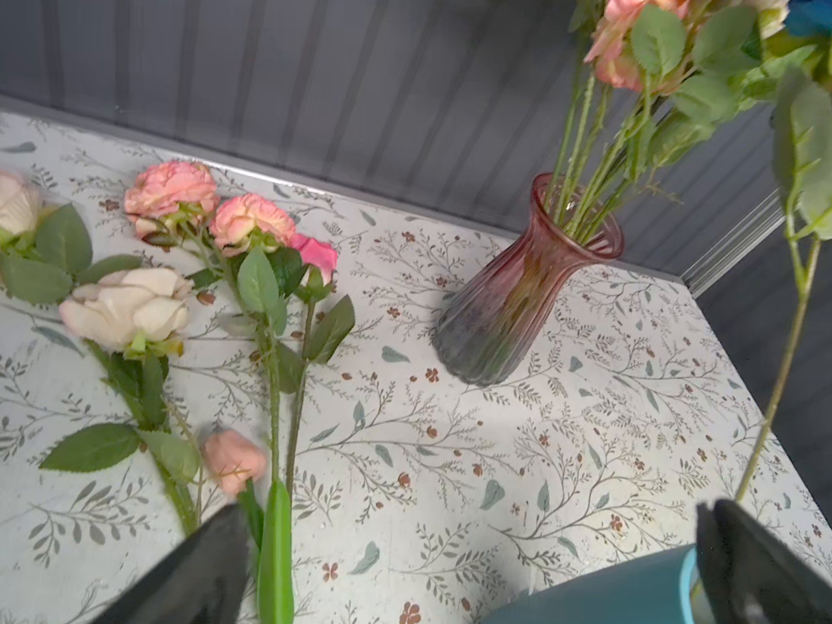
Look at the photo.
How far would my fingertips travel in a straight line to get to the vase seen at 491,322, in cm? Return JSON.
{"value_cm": 35.6}
